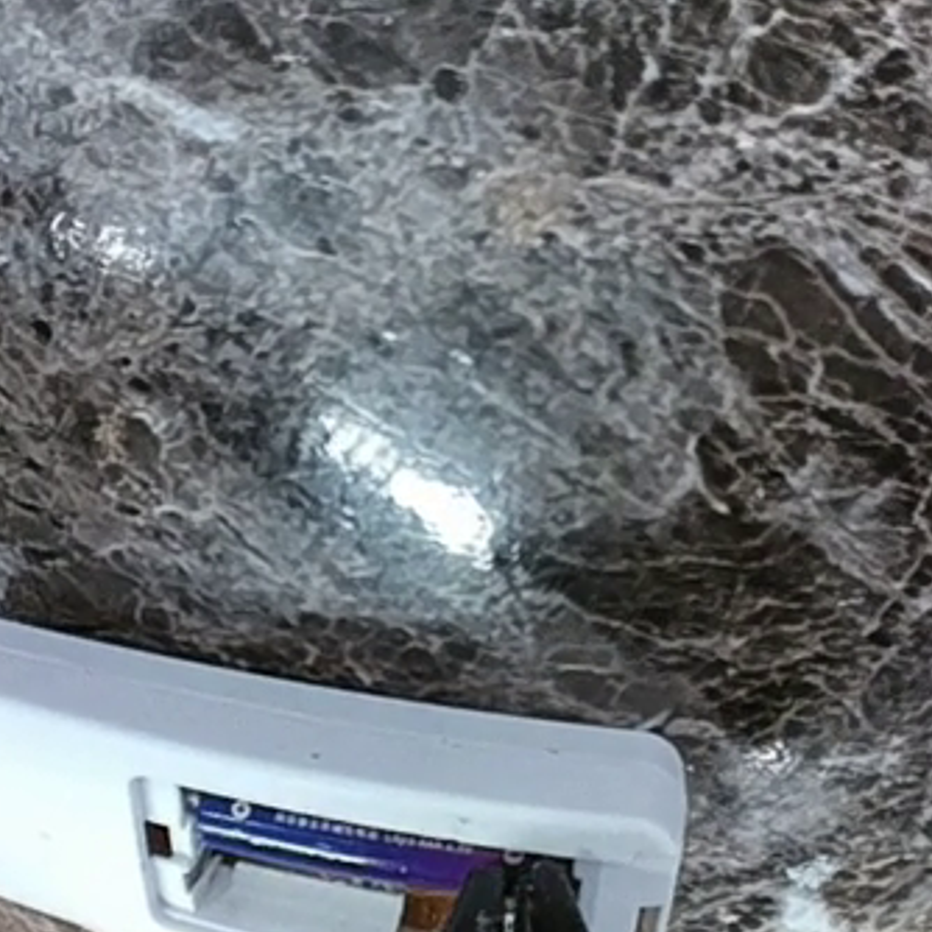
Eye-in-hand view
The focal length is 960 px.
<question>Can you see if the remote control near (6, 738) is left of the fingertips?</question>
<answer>yes</answer>
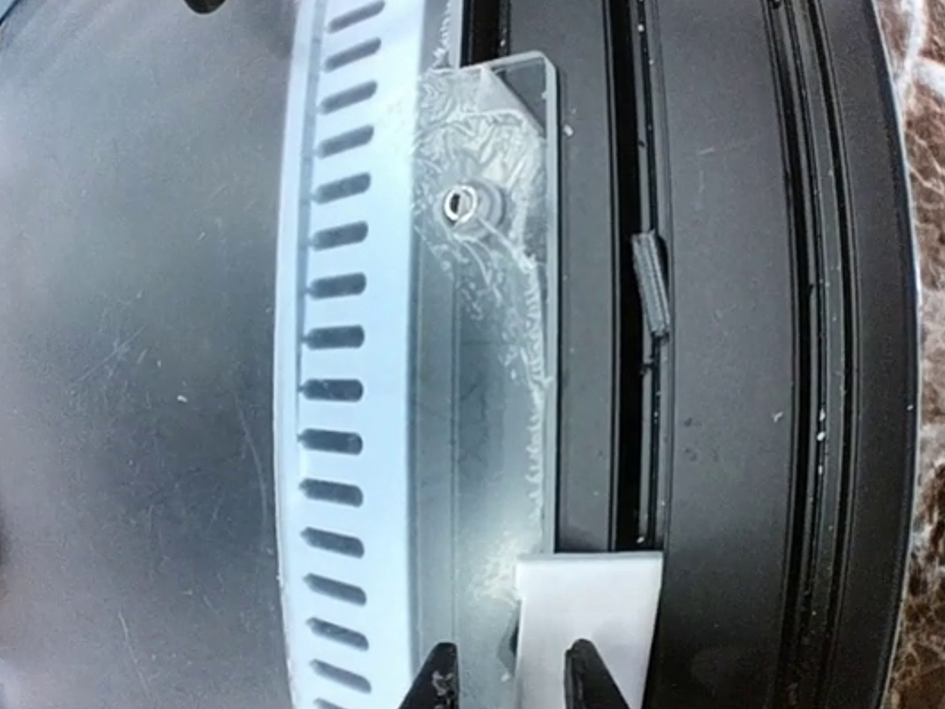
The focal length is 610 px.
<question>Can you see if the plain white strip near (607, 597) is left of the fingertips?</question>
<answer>no</answer>
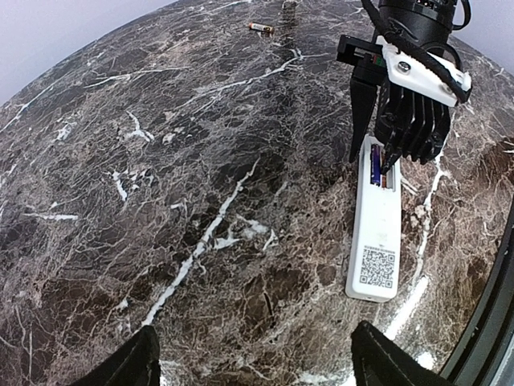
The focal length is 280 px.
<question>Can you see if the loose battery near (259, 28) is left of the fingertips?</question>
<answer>no</answer>
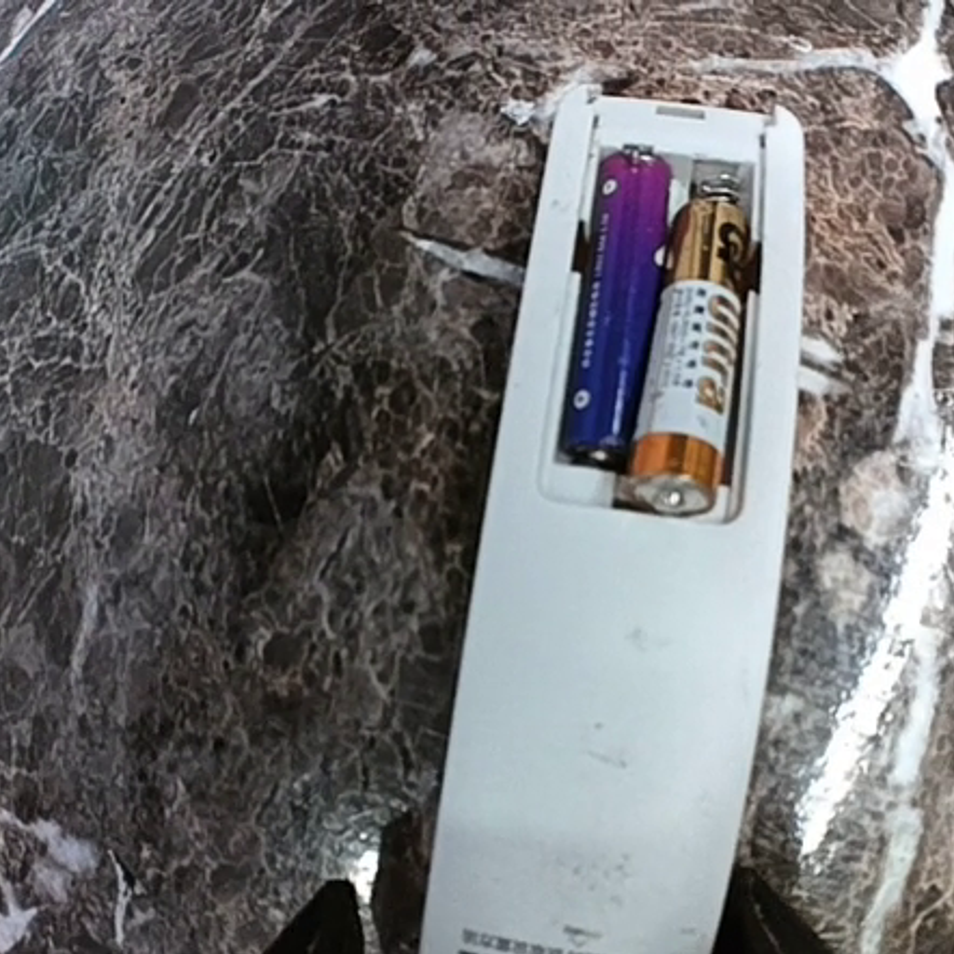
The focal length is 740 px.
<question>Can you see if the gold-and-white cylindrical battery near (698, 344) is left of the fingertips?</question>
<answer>no</answer>
